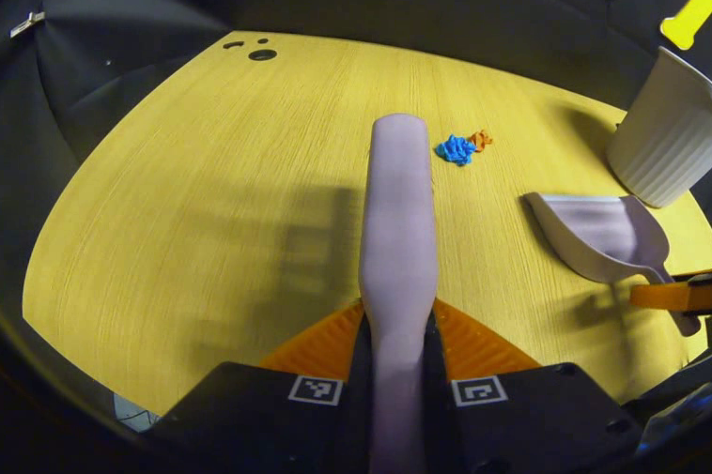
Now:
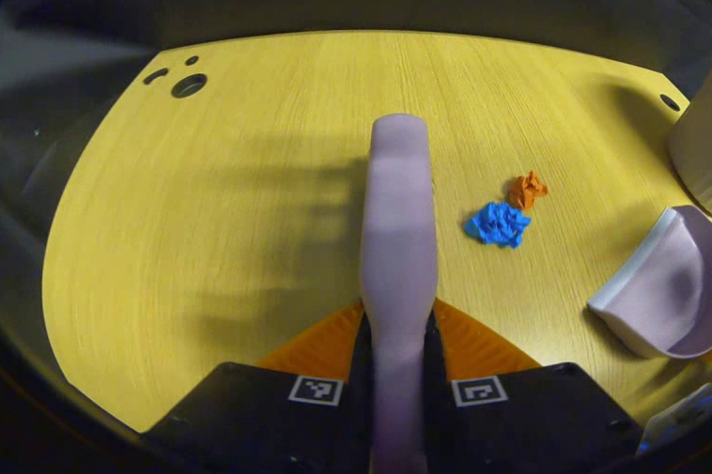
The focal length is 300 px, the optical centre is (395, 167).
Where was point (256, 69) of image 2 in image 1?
[313, 55]
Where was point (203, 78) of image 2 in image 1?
[273, 52]
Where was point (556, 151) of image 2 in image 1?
[504, 129]
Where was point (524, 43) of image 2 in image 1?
[503, 71]
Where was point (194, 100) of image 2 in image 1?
[265, 66]
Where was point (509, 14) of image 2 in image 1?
[493, 47]
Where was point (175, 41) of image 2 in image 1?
[250, 26]
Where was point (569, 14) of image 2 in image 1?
[539, 51]
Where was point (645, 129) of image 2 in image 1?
[592, 143]
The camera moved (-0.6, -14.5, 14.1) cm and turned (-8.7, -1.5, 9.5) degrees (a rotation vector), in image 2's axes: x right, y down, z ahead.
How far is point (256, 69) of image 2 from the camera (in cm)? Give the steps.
In image 1: (313, 55)
Lens distortion: too large to triangulate
Estimated depth ≈ 34.5 cm
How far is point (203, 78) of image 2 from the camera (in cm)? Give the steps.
In image 1: (273, 52)
Lens distortion: too large to triangulate
Estimated depth ≈ 32.9 cm
